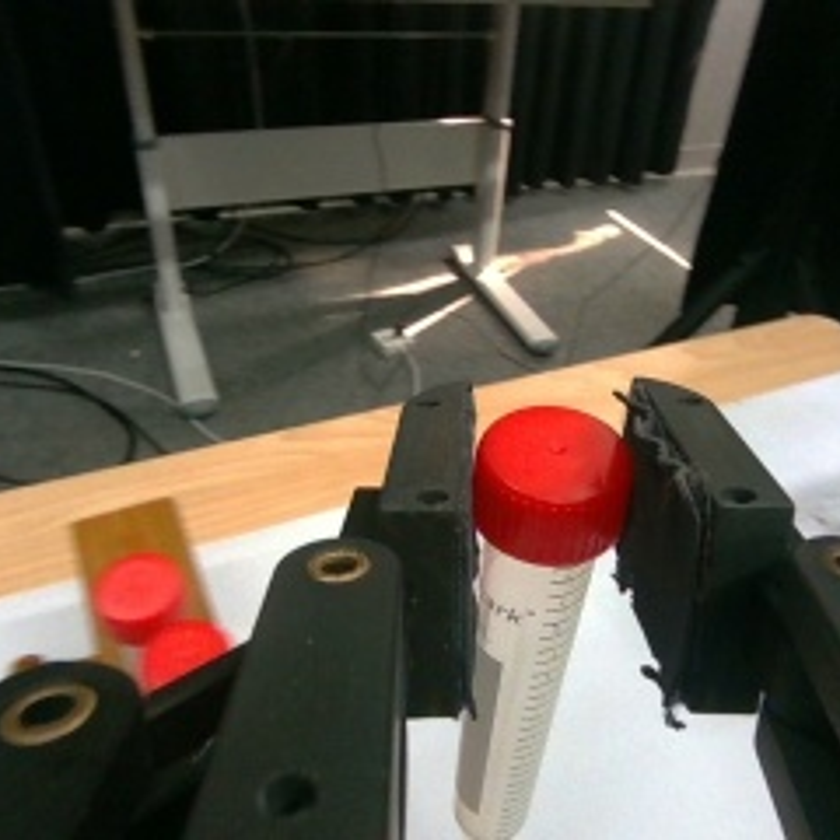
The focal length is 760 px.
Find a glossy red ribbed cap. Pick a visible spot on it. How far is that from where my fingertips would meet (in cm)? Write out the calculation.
Where the fingertips would meet: pixel (544, 472), depth ~ 11.4 cm
Glossy red ribbed cap: pixel (554, 467), depth ~ 9.1 cm
Forward = object depth - fingertip depth = 9.1 - 11.4 = -2.3 cm
Right of the fingertips ~ -0.1 cm
Down from the fingertips ~ -0.2 cm
Total distance = sqrt(forward**2 + right**2 + down**2) = sqrt((-2.3)**2 + (-0.1)**2 + (-0.2)**2) = 2.3 cm
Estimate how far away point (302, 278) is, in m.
1.86
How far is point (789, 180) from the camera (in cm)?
141.3
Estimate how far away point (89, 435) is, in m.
1.36
